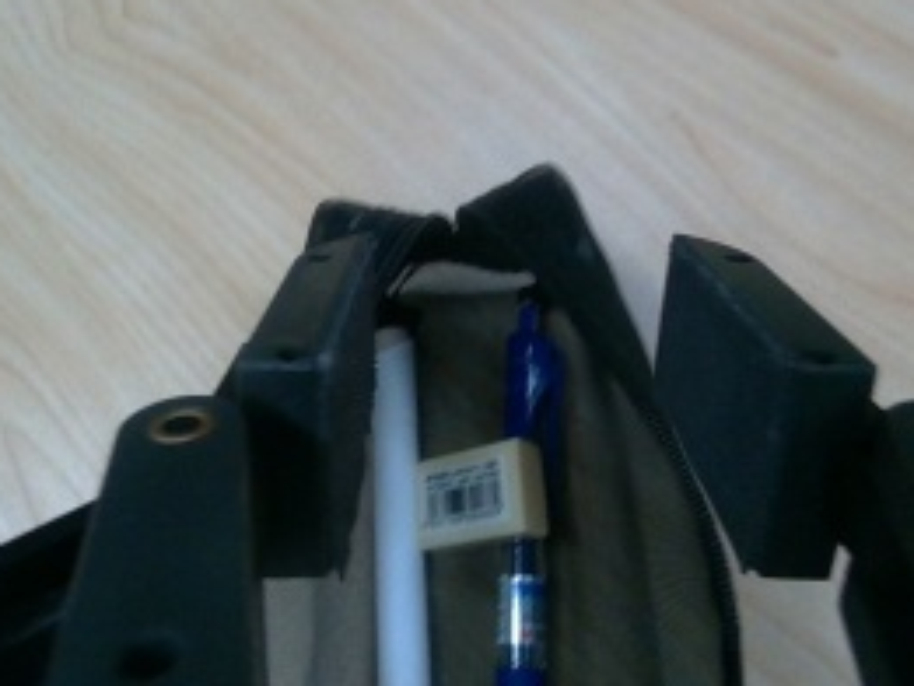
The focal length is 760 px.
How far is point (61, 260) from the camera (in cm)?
25.6
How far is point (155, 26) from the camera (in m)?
0.30
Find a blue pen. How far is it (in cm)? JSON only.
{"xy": [534, 365], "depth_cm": 21.4}
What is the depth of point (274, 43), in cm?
29.1
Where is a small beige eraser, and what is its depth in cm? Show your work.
Pixel: (478, 484)
Endpoints: (420, 500), (541, 486)
Span in pixels = √((541 - 420)² + (500 - 486)²) = 122 px
Physical span ≈ 3.2 cm
Depth = focal length · physical span / span in pixels = 760 · 3.2 / 122 = 19.9 cm
